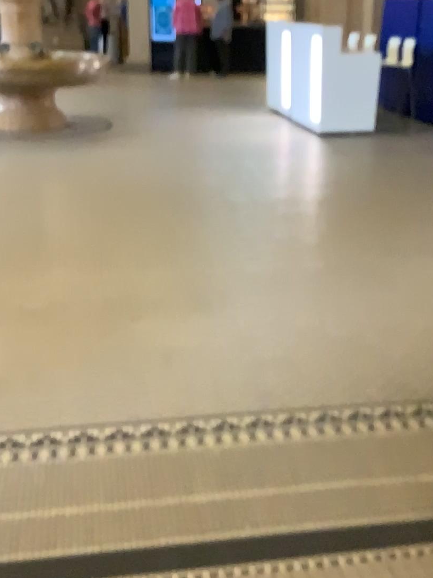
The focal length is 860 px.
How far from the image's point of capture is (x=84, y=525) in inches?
96.3

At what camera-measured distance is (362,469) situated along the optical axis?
2.72 metres

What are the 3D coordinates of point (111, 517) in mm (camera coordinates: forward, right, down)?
(2483, -301, 656)

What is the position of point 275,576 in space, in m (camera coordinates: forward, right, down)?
(2.24, 0.15, 0.75)

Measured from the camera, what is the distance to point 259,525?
96.3 inches

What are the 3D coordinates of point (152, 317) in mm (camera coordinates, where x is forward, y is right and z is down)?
(4047, -305, 136)

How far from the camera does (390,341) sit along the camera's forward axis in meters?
3.76

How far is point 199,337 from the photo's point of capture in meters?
3.81

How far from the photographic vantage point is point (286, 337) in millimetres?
3811

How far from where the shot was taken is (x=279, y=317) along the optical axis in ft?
13.3

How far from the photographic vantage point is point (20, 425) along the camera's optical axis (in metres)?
3.03

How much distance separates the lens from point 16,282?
450cm
